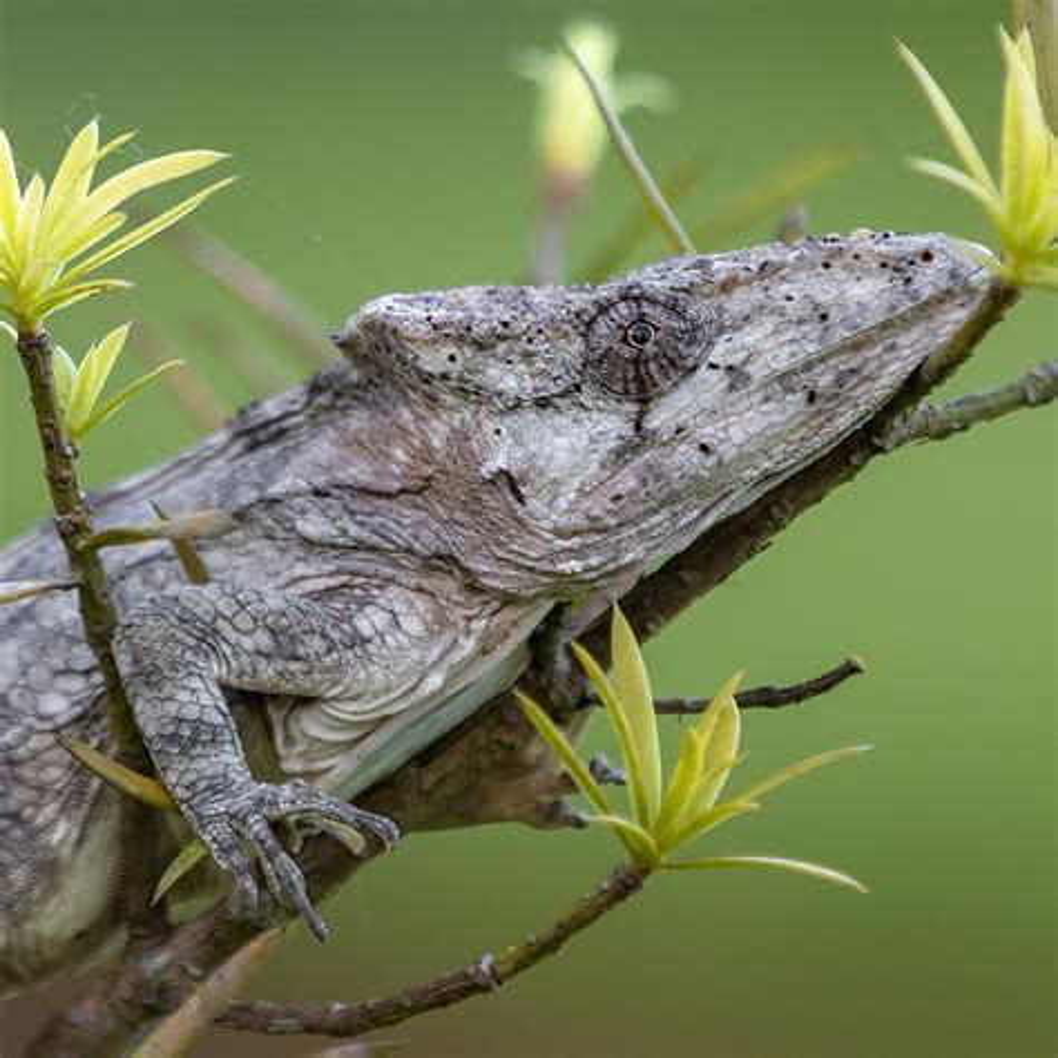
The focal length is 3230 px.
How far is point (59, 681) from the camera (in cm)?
30.3
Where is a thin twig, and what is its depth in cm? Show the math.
Location: (94, 630)
Edges: (36, 331), (157, 934)
Span in the image = sqrt((157 - 36)**2 + (934 - 331)**2) = 615 px
Real span ~ 4.7 cm
Depth = focal length * real span / span in the image = 3230 * 4.7 / 615 = 24.7 cm
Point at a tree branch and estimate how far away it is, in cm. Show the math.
Location: (440, 985)
Edges: (222, 1025), (646, 878)
Span in the image = sqrt((646 - 222)**2 + (1025 - 878)**2) = 449 px
Real span ~ 3.6 cm
Depth = focal length * real span / span in the image = 3230 * 3.6 / 449 = 25.9 cm
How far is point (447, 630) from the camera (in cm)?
29.8
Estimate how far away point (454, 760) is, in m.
0.284
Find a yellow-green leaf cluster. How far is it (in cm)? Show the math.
Location: (688, 775)
Edges: (518, 695), (862, 887)
Span in the image = sqrt((862 - 518)**2 + (887 - 695)**2) = 394 px
Real span ~ 3.0 cm
Depth = focal length * real span / span in the image = 3230 * 3.0 / 394 = 24.6 cm
